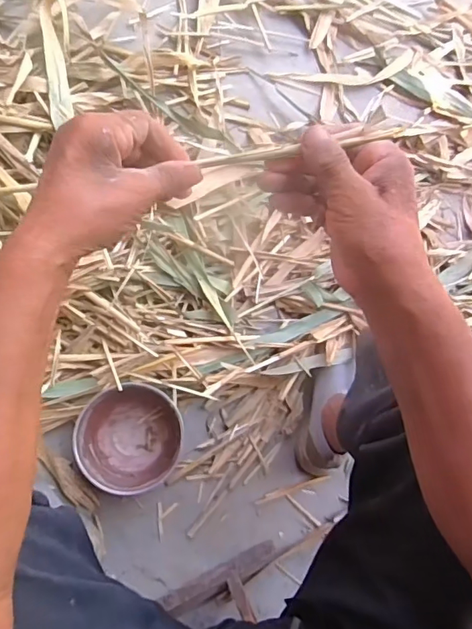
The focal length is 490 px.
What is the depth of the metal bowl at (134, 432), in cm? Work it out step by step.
Endpoints: (127, 382), (127, 496)
True size: about 17.9 cm
Size in pixels = 496 - 382 = 114 px
Distance = focal length * true size / size in pixels = 490 * 17.9 / 114 = 76.9 cm
